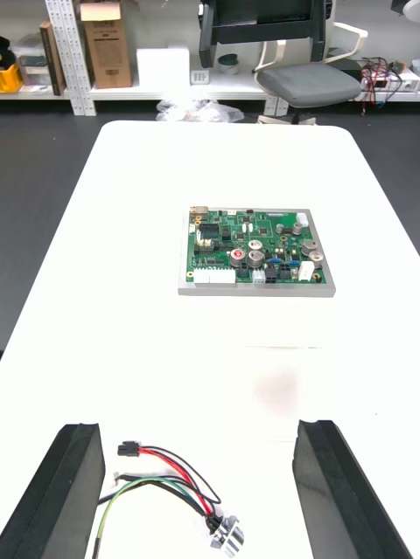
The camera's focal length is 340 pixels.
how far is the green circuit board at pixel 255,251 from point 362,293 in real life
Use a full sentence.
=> The Euclidean distance from point 362,293 to the green circuit board at pixel 255,251 measures 27.8 centimeters.
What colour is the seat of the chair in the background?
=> Grey
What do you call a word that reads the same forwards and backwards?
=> A palindrome
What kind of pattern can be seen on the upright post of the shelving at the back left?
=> The pale upright has rows of small holes running up it.
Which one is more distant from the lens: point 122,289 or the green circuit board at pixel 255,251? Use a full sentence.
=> Measured from the camera, the farther of point 122,289 and the green circuit board at pixel 255,251 is point 122,289.
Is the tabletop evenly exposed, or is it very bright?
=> It is very bright, with much of the surface washed out to plain white.
